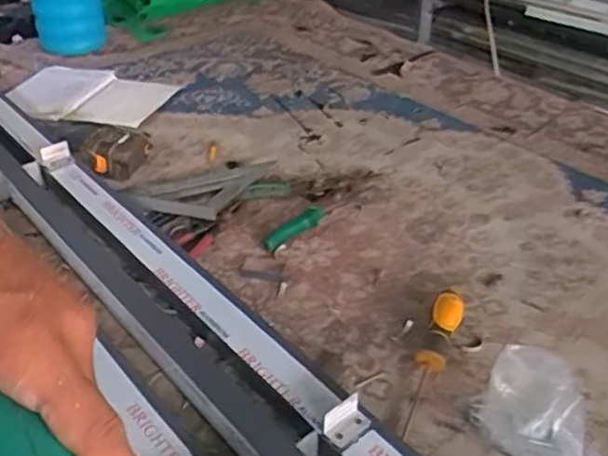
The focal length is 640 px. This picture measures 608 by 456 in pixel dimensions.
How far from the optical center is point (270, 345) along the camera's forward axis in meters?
0.63

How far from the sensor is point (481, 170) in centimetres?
100.1

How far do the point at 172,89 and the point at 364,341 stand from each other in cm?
74.1

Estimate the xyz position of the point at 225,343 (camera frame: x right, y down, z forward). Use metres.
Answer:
(-0.078, 0.116, 0.642)

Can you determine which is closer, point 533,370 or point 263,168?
point 533,370

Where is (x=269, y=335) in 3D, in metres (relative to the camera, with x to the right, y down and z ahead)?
(-0.035, 0.108, 0.645)

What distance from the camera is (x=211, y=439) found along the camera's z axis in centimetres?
58.4

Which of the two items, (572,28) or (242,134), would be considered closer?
(242,134)

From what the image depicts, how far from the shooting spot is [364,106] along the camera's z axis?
48.85 inches

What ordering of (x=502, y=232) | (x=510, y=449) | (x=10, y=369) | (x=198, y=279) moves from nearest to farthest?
1. (x=10, y=369)
2. (x=510, y=449)
3. (x=198, y=279)
4. (x=502, y=232)

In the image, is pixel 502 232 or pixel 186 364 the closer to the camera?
pixel 186 364

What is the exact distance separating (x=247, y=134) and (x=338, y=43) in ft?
1.78

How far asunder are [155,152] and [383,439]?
640 mm

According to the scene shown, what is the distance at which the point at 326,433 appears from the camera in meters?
0.55

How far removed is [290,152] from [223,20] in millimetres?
666

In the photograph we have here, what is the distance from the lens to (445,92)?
126.6 cm

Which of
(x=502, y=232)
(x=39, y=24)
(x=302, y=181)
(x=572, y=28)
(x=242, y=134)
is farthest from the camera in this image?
(x=572, y=28)

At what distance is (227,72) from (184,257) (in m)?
0.66

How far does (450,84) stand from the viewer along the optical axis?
4.251 ft

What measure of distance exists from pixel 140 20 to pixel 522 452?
1.33 meters

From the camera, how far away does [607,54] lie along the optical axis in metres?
1.81

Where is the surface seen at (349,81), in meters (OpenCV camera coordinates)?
(0.092, -0.295, 1.295)

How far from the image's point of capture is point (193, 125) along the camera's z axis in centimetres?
111.5
